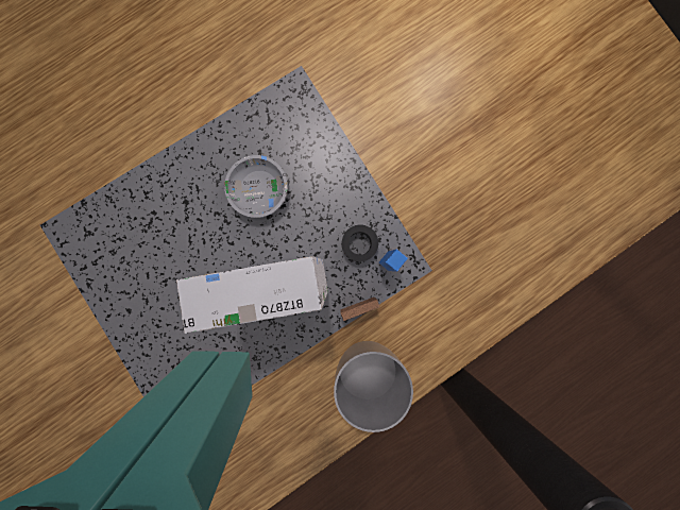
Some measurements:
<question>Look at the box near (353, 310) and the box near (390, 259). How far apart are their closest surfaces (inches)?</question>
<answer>1.7</answer>
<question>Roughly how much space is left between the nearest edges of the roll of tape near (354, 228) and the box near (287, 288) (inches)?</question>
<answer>1.3</answer>
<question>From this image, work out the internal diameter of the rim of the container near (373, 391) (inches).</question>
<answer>3.5</answer>
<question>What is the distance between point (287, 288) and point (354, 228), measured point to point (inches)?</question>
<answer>7.2</answer>
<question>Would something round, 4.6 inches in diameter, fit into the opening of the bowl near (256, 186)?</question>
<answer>No.</answer>
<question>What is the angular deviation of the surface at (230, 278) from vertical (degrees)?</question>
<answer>90</answer>
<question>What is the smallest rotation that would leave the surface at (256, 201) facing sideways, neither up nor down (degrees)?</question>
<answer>89</answer>
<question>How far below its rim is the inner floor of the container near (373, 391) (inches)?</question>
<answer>2.7</answer>
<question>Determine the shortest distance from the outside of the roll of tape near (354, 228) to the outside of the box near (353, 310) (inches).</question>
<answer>2.1</answer>
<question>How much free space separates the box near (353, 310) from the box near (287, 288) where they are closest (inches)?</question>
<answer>1.2</answer>
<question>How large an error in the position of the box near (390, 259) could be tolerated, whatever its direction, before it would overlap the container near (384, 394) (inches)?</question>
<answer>3.9</answer>
